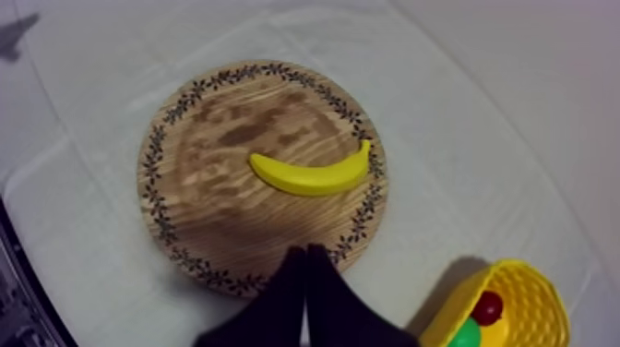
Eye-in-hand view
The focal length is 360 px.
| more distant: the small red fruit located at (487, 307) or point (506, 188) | point (506, 188) |
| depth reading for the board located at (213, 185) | 405 mm |
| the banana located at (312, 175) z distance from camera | 395 mm |
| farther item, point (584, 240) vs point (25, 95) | point (584, 240) |
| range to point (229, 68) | 446 mm |
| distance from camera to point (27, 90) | 384 mm |
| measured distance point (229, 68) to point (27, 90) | 314 mm |
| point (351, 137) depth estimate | 451 mm |
